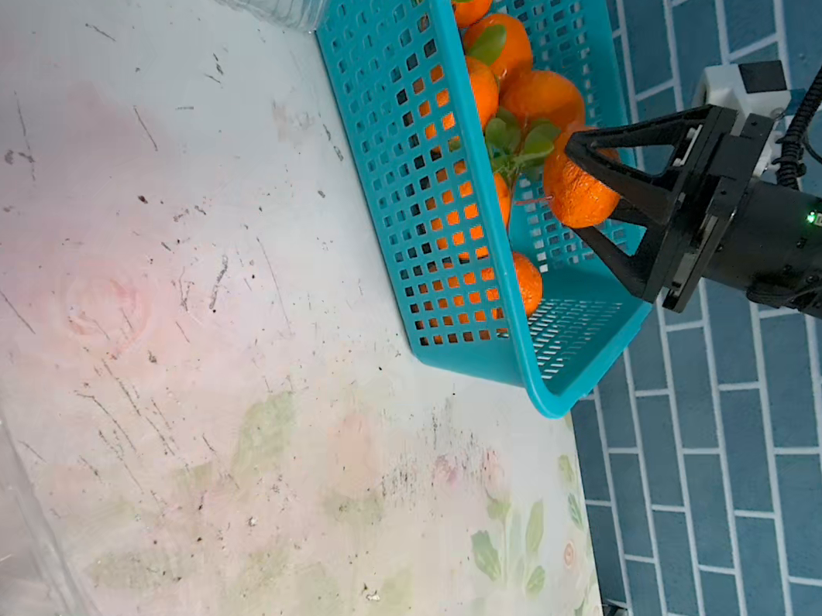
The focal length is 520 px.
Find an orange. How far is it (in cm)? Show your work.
Position in the image: (580, 200)
Edges: (556, 141), (595, 224)
Span in the image = √((595 − 556)² + (224 − 141)²) = 92 px
True span ≈ 5.8 cm
Distance from the camera = focal length × true span / span in the image = 520 × 5.8 / 92 = 32.8 cm
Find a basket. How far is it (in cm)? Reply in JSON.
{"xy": [389, 35], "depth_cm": 26.6}
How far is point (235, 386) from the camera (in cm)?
25.8
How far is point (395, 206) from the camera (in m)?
0.314
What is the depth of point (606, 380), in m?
0.607
